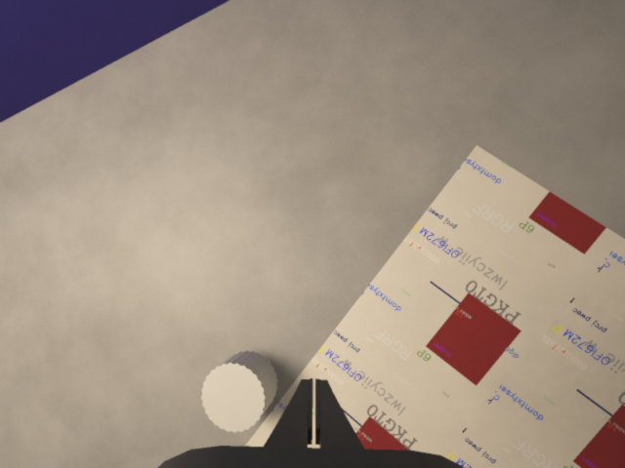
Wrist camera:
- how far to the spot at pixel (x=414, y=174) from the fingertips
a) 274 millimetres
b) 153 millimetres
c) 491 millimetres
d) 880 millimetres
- b) 153 millimetres
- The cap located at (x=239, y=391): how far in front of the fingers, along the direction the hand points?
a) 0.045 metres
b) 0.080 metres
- b) 0.080 metres
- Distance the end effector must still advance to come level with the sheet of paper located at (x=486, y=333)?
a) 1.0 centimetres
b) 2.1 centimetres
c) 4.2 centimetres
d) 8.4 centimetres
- d) 8.4 centimetres
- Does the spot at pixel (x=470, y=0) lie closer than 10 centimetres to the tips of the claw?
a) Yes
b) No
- b) No
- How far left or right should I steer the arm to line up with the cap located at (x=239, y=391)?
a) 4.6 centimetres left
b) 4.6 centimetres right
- a) 4.6 centimetres left
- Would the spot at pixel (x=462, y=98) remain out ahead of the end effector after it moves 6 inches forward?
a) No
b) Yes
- a) No
